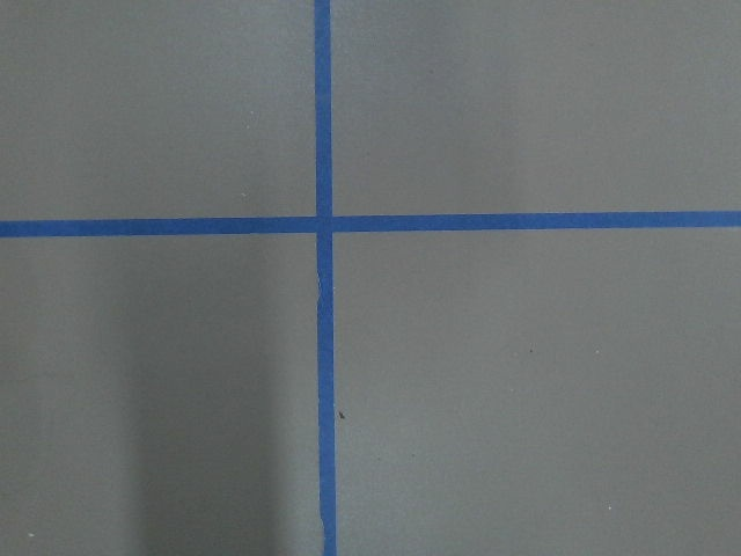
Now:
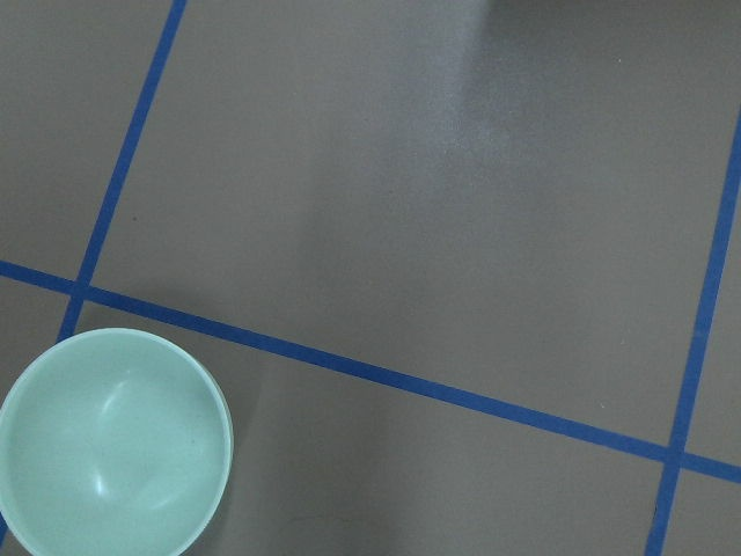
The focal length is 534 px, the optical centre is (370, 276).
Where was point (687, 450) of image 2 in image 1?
[335, 213]
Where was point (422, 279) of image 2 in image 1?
[24, 117]
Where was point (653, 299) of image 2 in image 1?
[267, 71]
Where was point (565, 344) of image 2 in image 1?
[190, 142]
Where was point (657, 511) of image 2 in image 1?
[321, 280]
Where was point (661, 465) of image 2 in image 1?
[314, 235]
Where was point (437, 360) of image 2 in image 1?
[63, 196]
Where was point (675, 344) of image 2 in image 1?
[300, 112]
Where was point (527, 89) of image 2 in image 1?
out of view
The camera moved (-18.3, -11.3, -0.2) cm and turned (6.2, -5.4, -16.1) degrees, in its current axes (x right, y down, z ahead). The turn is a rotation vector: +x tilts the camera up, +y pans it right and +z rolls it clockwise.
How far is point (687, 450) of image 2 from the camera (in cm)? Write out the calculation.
Match in image 1: (335, 213)
Lens distortion: small
With the camera's turn undone = (335, 213) rotated by (-6.2, 5.4, 16.1) degrees = (395, 270)
Shift in x = 395 - 687 = -292 px
Pixels from centre = 395 - 370 = 25 px
Depth = (focal length × move right - pixels from centre × move ahead) / shift = (534 × (-18.3) - 25 × (-0.2)) / (-292) = (-9772.2 - (-5)) / (-292) = -9767.2 / (-292) = 33.4 cm
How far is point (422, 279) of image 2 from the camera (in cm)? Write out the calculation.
Match in image 1: (24, 117)
Lens distortion: small
With the camera's turn undone = (24, 117) rotated by (-6.2, 5.4, 16.1) degrees = (145, 109)
Shift in x = 145 - 422 = -277 px
Pixels from centre = 145 - 370 = -225 px
Depth = (focal length × move right - pixels from centre × move ahead) / shift = (534 × (-18.3) - (-225) × (-0.2)) / (-277) = (-9772.2 - 45) / (-277) = -9817.2 / (-277) = 35.4 cm
